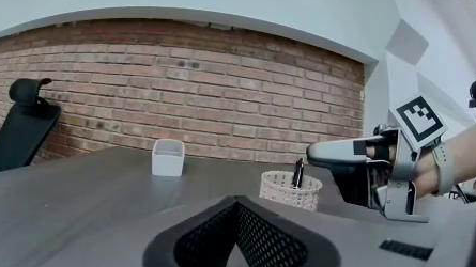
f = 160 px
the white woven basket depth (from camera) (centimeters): 20
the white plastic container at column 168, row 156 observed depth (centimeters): 43
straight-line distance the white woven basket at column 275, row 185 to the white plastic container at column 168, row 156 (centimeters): 34
